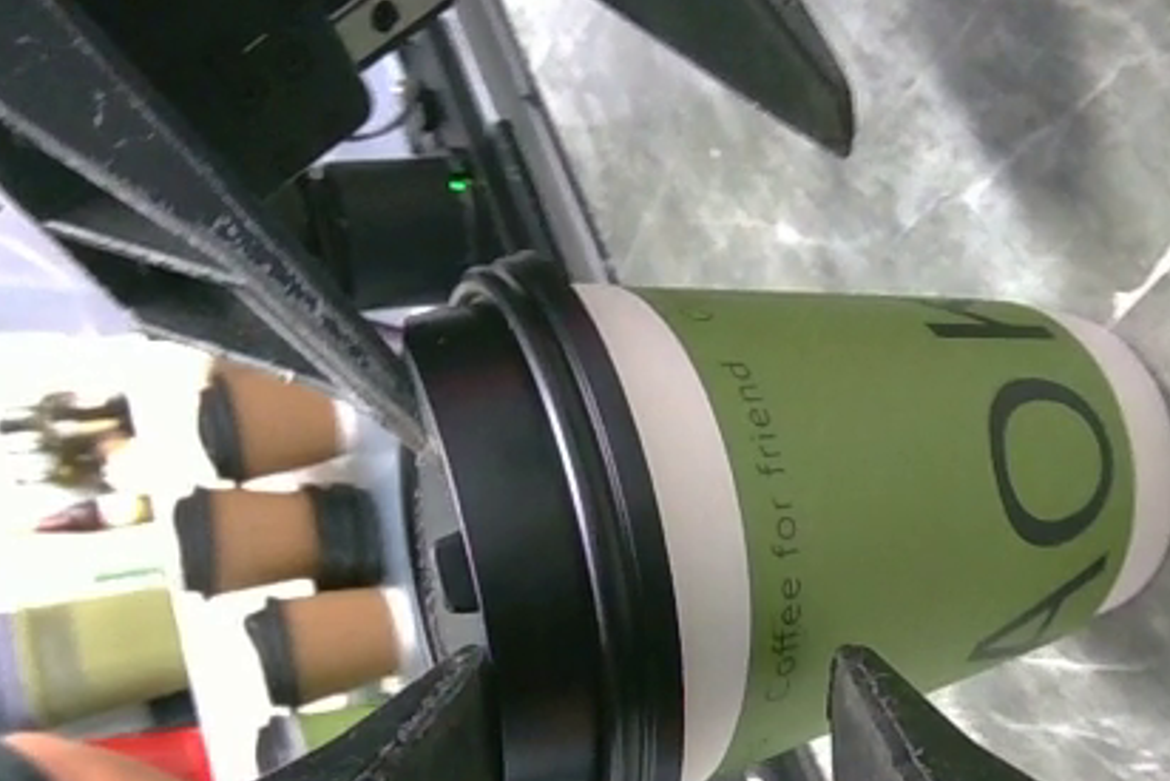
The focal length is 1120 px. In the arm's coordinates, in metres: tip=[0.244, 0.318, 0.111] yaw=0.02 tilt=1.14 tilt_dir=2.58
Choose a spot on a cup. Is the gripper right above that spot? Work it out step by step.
Cup: at (859, 535)
Spot straight below the gripper: (953, 596)
Error right in the image: about 0.003 m
Error up in the image: about 0.014 m
Image right, in the arm's axes = (cos(yaw), sin(yaw)) = (cos(0.02), sin(0.02)) = (1.000, 0.020)
Image up, in the arm's axes = (-sin(yaw), cos(yaw)) = (-0.020, 1.000)
Move = error right * image right + error up * image up = 0.003 * (1.000, 0.020) + 0.014 * (-0.020, 1.000) = (0.003, 0.014) m
Target = tip + move = (0.244, 0.318) + (0.003, 0.014) = (0.247, 0.332) m
Distance to move = sqrt(0.003^2 + 0.014^2) = 0.014 m
Lined up (within 0.02 m)? 0.014 < 0.02, so yes
